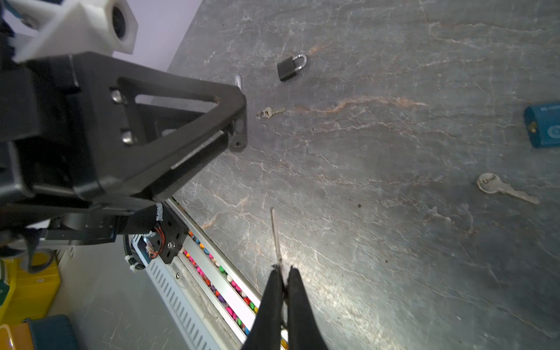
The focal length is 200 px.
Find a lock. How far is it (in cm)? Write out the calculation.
Pixel: (286, 67)
Edge pixels: (278, 73), (307, 59)
Size in pixels = √((307 - 278)² + (73 - 59)²) = 32 px
Real size ≈ 5.2 cm
Distance = focal length · real size / size in pixels = 200 · 5.2 / 32 = 32.5 cm
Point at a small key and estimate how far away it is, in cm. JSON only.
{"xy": [491, 185], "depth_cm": 18.9}
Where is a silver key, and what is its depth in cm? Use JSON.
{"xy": [267, 113], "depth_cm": 33.5}
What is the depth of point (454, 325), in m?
0.179
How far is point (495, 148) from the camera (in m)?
0.194
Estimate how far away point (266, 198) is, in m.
0.300
